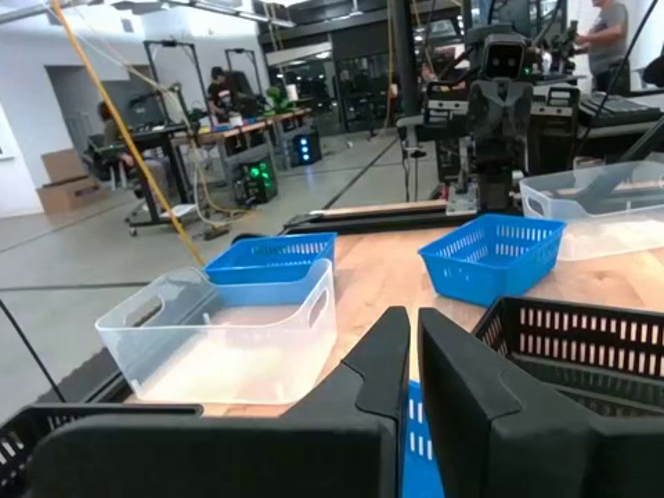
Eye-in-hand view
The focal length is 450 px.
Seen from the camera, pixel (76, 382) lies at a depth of 2.0 m.
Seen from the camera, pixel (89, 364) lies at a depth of 2.2 m.
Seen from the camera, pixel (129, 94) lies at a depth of 4.3 m.
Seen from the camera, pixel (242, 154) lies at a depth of 4.5 m.
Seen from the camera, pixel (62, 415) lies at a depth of 0.3 m.
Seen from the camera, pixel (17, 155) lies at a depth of 5.5 m.
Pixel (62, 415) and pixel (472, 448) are 0.4 m apart.
